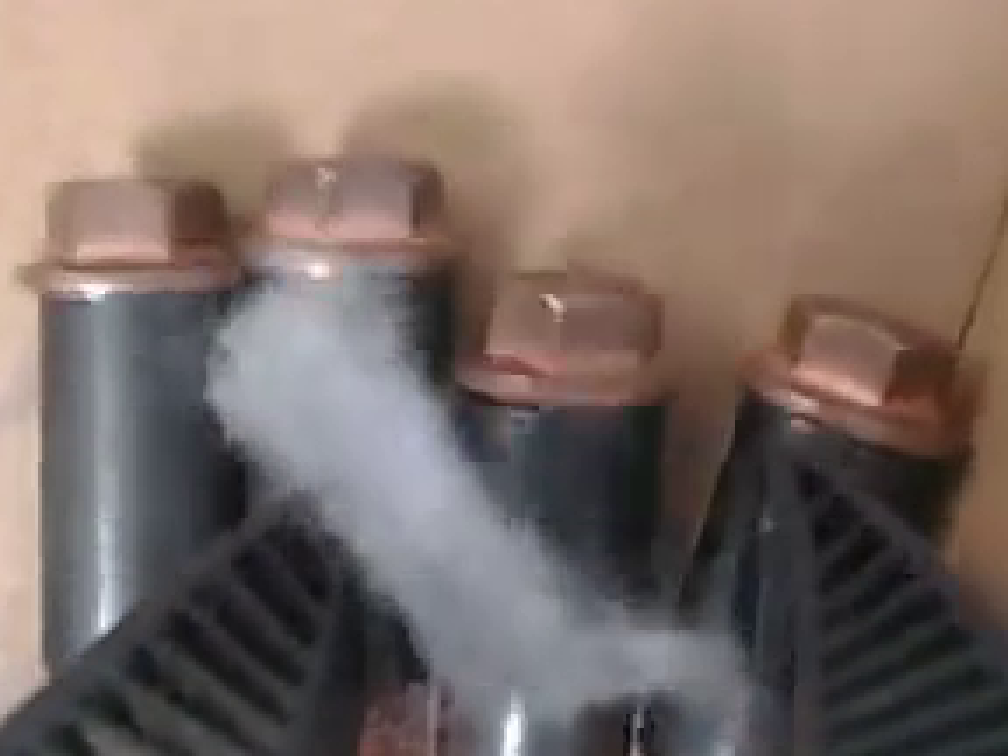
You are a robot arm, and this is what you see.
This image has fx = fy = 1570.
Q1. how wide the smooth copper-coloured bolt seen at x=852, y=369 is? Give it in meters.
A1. 0.011 m

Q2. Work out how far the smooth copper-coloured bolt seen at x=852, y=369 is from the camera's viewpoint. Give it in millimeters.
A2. 136 mm

